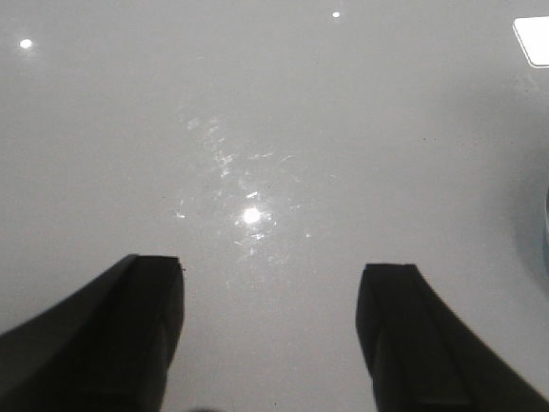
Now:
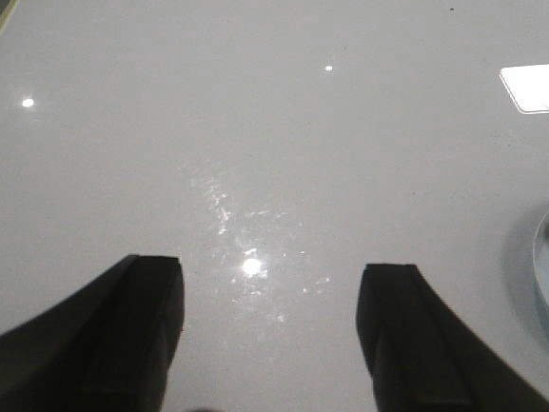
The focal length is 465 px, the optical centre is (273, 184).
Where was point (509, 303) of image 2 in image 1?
[516, 251]
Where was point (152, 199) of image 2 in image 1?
[152, 139]
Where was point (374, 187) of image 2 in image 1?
[383, 133]
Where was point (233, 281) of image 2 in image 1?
[236, 223]
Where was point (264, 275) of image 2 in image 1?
[268, 218]
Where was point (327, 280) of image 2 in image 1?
[333, 224]
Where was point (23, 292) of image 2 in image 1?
[19, 229]
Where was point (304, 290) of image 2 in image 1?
[309, 234]
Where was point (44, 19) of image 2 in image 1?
out of view
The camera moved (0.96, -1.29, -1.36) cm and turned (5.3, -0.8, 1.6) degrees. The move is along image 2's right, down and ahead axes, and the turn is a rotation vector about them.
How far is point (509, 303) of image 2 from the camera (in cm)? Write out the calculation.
Same point in image 1: (516, 251)
Lens distortion: small
Without the rotation = (516, 251) rotated by (-5.3, 0.8, -1.6) degrees = (531, 289)
Shift in x = 531 - 509 = 22 px
Pixels from centre = 531 - 273 = 258 px
Depth = (focal length * move right - pixels from centre * move ahead) / shift = (465 * 0.96 - 258 * (-1.36)) / 22 = (446.4 - (-350.88)) / 22 = 797.28 / 22 = 36.2 cm
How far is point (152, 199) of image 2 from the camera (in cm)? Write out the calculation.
Same point in image 1: (152, 139)
Lens distortion: small
Without the rotation = (152, 139) rotated by (-5.3, 0.8, -1.6) degrees = (159, 186)
Shift in y = 186 - 199 = -13 px
Pixels from centre = 186 - 184 = 2 px
Depth = (focal length * move down - pixels from centre * move ahead) / shift = (465 * (-1.29) - 2 * (-1.36)) / (-13) = (-599.85 - (-2.72)) / (-13) = -597.13 / (-13) = 45.9 cm
